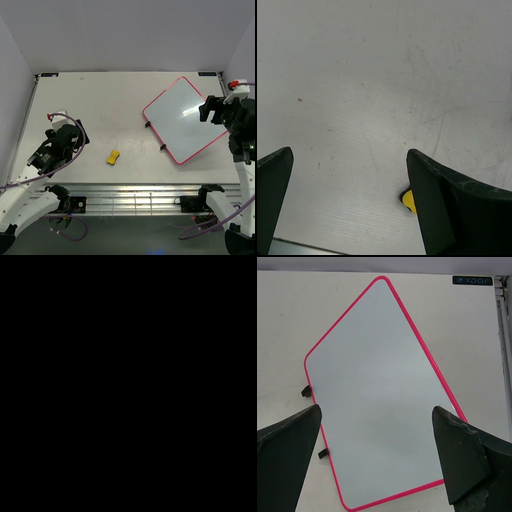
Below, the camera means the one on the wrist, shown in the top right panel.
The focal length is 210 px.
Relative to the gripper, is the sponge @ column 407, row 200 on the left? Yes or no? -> no
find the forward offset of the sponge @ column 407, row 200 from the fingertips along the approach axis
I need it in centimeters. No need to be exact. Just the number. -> 4
